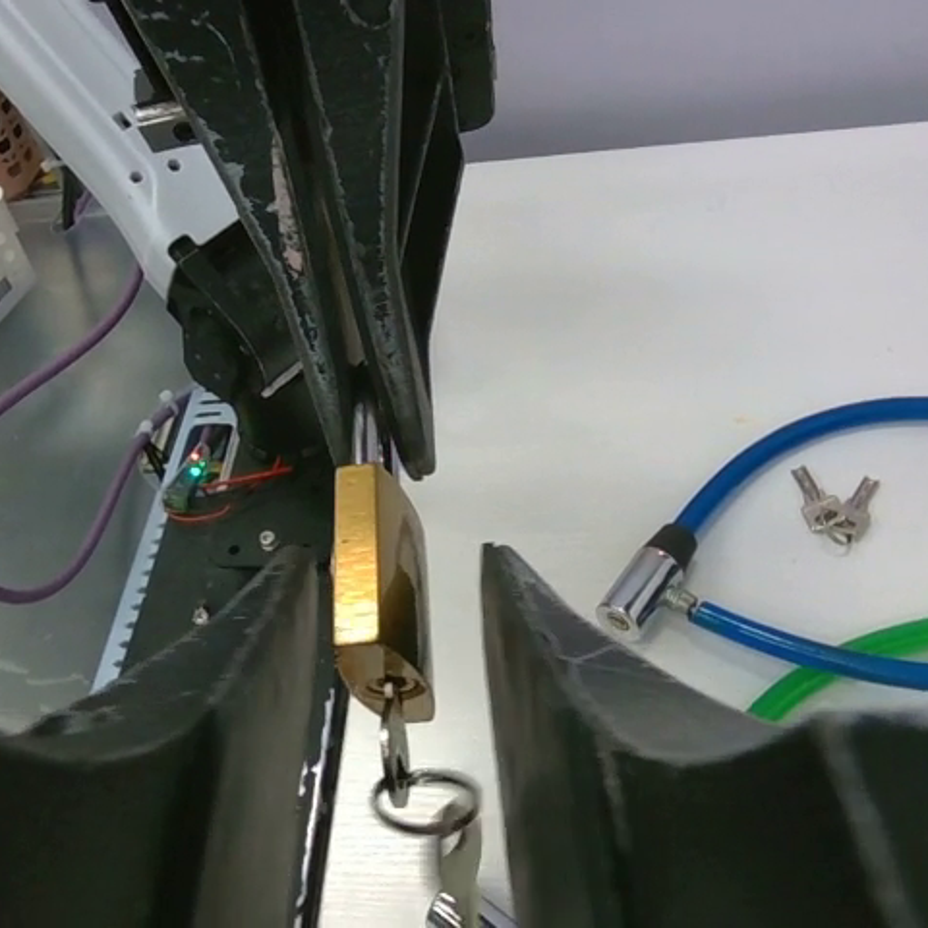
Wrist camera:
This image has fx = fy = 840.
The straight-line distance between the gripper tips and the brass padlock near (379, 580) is 0.9 in.
